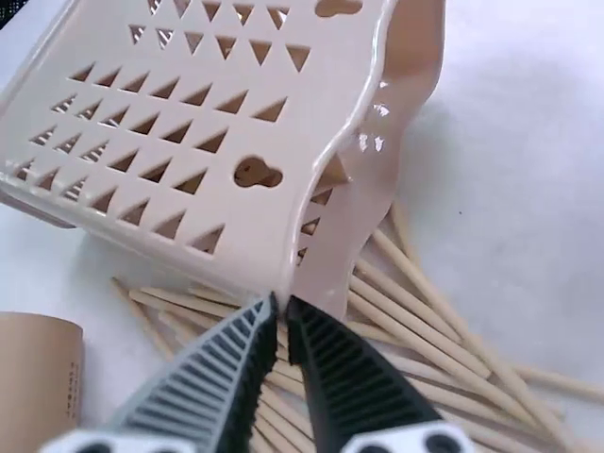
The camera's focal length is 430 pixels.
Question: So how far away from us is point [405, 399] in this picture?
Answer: Roughly 3in

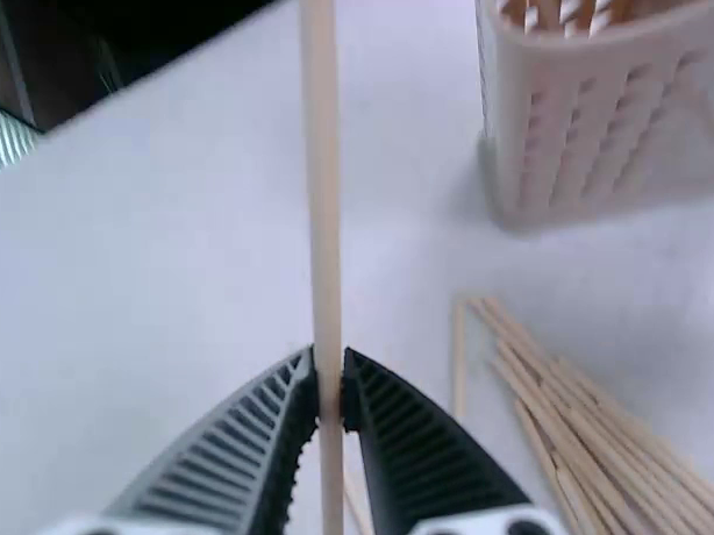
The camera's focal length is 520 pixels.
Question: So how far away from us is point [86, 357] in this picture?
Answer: Roughly 14in

